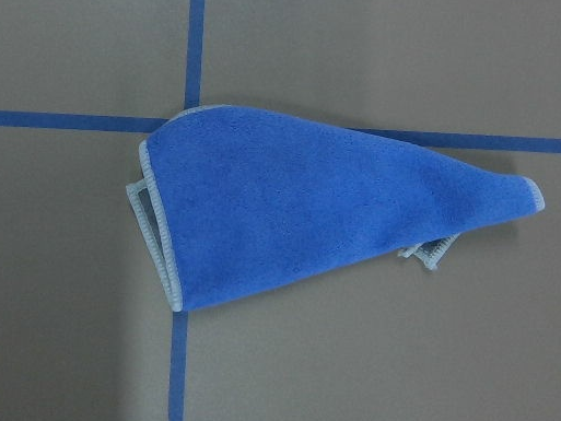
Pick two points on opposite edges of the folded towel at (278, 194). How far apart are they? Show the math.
True span ≈ 21.5 cm
Opposite edges: (138, 219), (462, 162)
Apparent span = sqrt((462 - 138)^2 + (219 - 162)^2) = 329 px
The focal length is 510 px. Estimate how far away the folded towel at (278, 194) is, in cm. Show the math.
Depth = focal length * true span / apparent span = 510 * 21.5 / 329 = 33.3 cm
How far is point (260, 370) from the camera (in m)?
0.34
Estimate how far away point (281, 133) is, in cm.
32.8
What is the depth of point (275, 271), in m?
0.33
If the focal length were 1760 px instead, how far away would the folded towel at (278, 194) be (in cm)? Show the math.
Depth = focal length * true span / apparent span = 1760 * 21.5 / 329 = 115.0 cm
